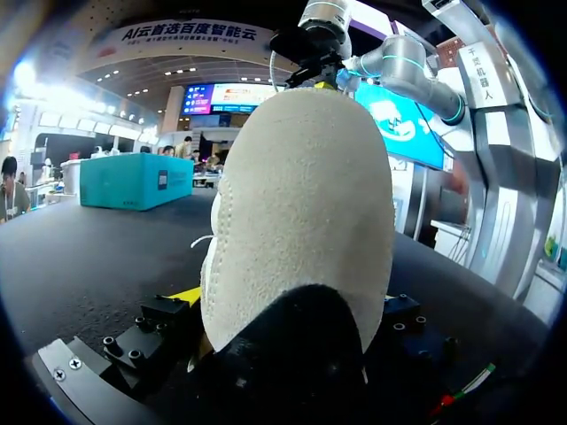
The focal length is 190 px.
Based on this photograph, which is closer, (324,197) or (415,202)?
(324,197)

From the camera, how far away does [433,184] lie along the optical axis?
4.787 feet

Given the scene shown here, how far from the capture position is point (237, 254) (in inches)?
2.15

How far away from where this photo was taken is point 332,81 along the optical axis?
0.198m

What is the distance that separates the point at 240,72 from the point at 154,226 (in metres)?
7.148

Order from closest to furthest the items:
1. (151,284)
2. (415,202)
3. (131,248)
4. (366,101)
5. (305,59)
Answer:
(151,284) < (131,248) < (305,59) < (366,101) < (415,202)

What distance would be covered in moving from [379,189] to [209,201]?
1.937ft

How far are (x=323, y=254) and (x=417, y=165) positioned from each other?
2.041 meters

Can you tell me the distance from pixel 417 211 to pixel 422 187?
0.863ft

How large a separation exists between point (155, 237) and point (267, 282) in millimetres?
259

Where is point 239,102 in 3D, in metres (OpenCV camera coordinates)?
(-1.534, -4.169, 5.781)

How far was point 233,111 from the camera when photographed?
232.93 inches

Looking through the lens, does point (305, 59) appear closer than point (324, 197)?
No

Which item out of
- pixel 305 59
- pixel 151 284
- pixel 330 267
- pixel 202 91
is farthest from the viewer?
pixel 202 91

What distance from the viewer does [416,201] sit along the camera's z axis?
5.329 ft

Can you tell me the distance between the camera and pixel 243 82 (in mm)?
5472

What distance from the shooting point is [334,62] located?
7.69 inches

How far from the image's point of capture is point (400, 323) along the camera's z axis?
5.6 centimetres

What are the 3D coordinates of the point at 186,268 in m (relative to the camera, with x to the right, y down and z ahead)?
(-0.100, 0.054, 0.173)

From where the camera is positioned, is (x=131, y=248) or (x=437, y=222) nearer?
(x=131, y=248)

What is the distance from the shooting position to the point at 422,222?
5.176 ft

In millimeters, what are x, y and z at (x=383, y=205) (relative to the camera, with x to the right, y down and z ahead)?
(32, -4, 54)

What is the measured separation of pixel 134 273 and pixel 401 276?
12.08 inches
